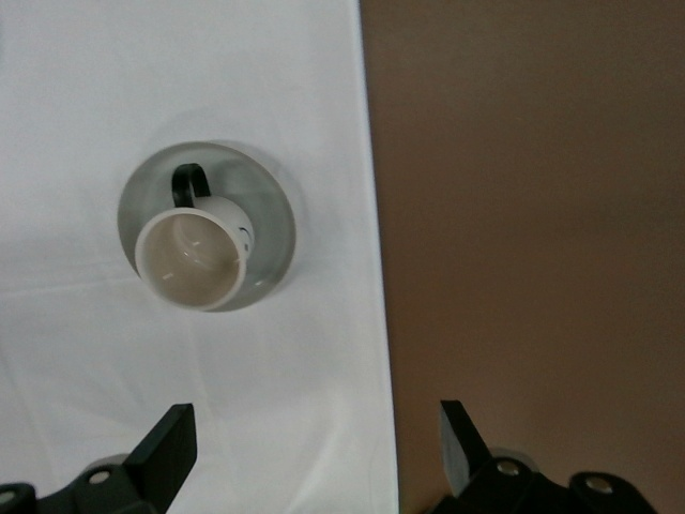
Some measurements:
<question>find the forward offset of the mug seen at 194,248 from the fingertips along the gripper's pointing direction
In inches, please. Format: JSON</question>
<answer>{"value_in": 11.7}</answer>
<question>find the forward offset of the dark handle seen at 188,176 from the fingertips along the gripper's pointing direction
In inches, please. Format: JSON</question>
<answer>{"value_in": 8.2}</answer>
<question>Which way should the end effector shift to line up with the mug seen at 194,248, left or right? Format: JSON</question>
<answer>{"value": "left"}</answer>
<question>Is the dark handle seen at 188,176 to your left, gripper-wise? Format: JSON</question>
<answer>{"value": true}</answer>
